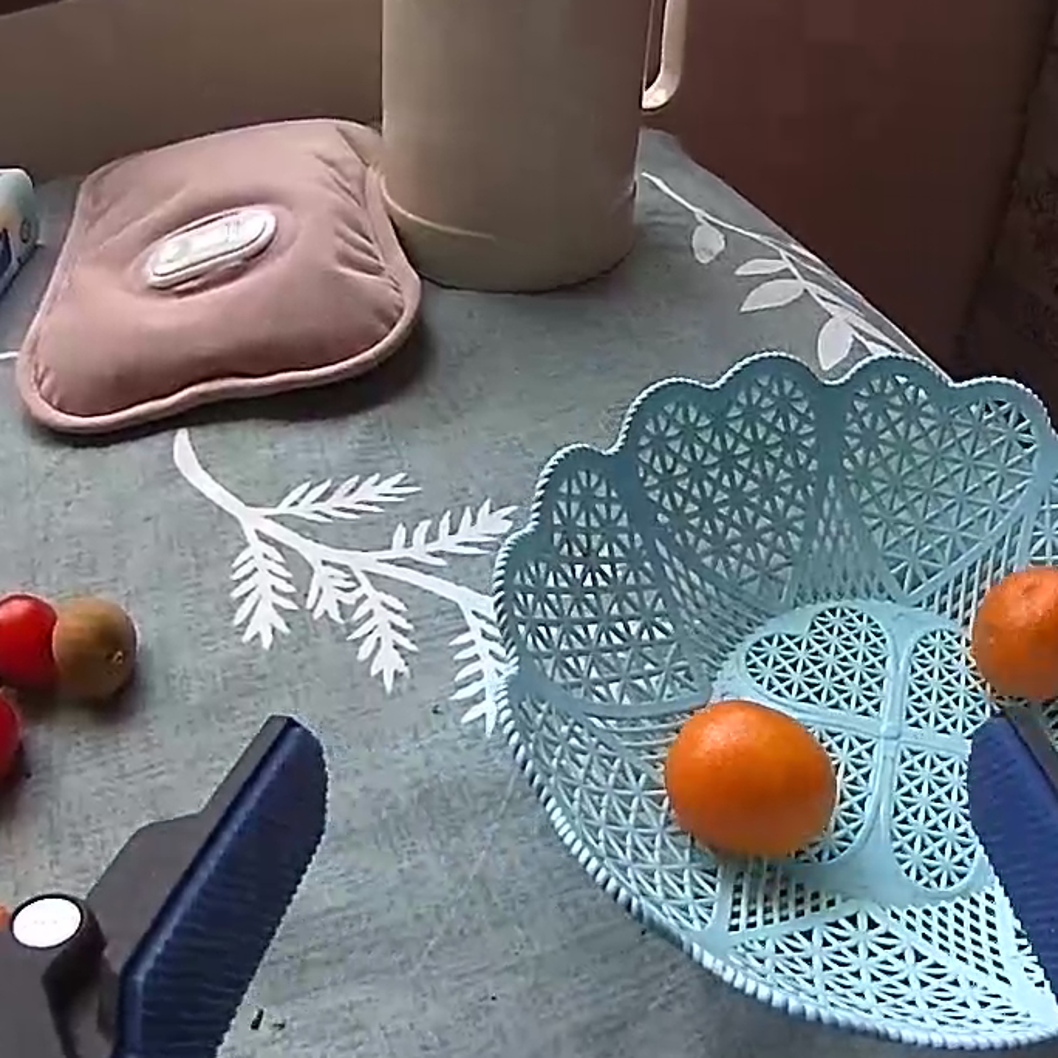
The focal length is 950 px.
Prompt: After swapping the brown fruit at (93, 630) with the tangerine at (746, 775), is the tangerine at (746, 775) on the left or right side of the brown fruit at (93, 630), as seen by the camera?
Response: left

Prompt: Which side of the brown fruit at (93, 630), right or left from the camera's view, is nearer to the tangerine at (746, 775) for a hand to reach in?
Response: right

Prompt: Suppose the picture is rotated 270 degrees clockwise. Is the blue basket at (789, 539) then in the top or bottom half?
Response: top

